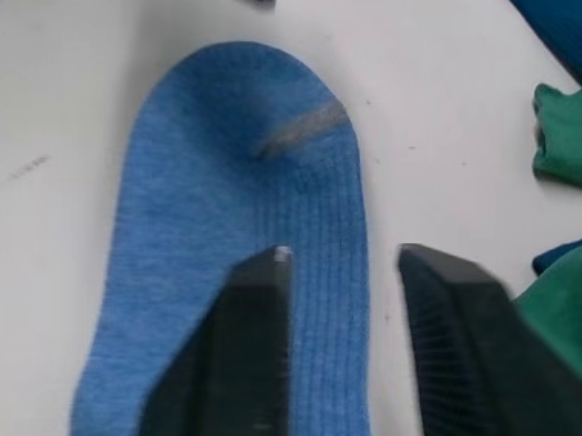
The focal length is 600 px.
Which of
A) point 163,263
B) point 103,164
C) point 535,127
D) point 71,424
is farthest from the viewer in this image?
point 535,127

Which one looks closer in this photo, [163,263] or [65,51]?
[163,263]

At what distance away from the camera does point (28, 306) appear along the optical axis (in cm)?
17.8

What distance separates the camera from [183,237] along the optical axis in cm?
18.6

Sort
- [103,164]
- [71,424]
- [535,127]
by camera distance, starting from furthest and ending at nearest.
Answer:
1. [535,127]
2. [103,164]
3. [71,424]

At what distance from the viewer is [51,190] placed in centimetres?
20.5

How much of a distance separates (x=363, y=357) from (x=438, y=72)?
15.1 centimetres

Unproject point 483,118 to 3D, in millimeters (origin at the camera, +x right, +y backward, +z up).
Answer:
(83, -254, 43)

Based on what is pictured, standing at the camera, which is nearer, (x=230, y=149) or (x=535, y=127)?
(x=230, y=149)

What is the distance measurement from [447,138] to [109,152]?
0.13 m

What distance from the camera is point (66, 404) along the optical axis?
16.2cm

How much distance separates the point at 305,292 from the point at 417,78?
131mm

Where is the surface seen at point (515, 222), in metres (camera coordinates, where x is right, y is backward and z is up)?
(0.084, -0.221, -0.002)

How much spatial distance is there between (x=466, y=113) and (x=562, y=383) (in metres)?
0.20

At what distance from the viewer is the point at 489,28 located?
0.977ft

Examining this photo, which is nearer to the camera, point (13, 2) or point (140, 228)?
point (140, 228)

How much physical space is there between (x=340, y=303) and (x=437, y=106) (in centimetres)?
11.6

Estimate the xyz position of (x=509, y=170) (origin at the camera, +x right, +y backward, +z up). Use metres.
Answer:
(0.087, -0.237, 0.019)

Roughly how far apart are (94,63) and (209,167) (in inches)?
3.40

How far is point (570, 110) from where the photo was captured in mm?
253

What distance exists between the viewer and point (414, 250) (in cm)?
9.9

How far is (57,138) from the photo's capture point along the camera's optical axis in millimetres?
220

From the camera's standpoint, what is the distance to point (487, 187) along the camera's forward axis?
0.23 meters
